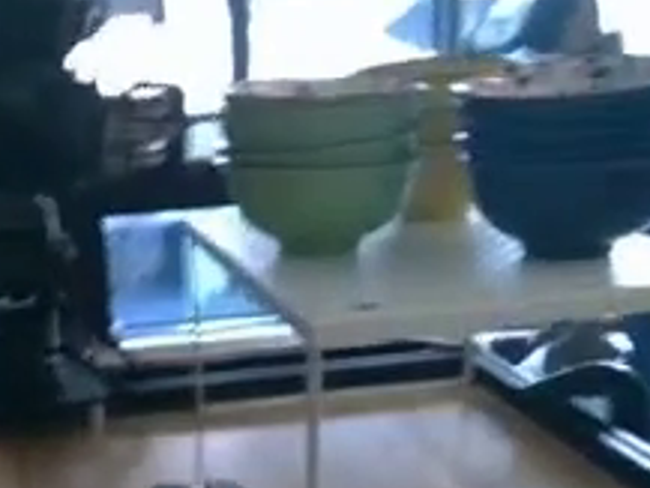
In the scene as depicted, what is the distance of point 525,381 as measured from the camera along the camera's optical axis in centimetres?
77.7

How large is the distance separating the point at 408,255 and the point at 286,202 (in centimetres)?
8.2

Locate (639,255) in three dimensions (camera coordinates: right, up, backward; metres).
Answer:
(0.160, -0.009, -0.559)

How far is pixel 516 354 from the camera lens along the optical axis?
2.736 ft

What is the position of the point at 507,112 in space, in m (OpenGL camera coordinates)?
(0.086, 0.063, -0.520)

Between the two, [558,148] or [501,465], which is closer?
[558,148]

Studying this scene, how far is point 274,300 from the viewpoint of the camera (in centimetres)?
50.0

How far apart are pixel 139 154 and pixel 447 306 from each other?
0.652 feet

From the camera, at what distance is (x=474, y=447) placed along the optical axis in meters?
0.697

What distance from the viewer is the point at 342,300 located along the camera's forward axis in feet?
1.581

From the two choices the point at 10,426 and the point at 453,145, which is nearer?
the point at 453,145

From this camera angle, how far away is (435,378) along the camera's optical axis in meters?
0.844

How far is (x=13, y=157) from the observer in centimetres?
48.5

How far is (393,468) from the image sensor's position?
2.164 feet

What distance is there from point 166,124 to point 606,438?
1.158 ft

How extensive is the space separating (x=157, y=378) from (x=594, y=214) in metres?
0.395

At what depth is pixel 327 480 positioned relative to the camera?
64.0cm

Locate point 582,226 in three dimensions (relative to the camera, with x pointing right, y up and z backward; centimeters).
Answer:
(12.6, 0.7, -53.4)

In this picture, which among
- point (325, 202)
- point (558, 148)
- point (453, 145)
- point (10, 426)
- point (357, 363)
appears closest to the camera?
point (558, 148)

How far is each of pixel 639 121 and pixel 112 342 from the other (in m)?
0.467

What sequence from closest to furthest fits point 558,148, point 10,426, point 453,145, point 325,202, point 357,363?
1. point 558,148
2. point 325,202
3. point 453,145
4. point 10,426
5. point 357,363

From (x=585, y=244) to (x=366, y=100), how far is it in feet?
0.442

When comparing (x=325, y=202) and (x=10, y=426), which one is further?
(x=10, y=426)
